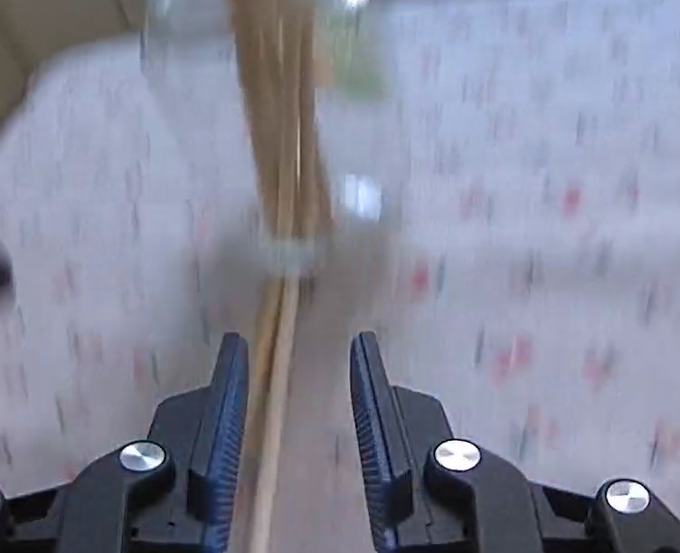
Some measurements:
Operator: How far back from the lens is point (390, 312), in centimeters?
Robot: 19.5
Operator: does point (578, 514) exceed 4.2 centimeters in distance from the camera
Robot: yes
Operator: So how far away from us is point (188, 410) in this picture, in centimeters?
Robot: 9.7
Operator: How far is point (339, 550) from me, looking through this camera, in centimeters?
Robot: 14.3
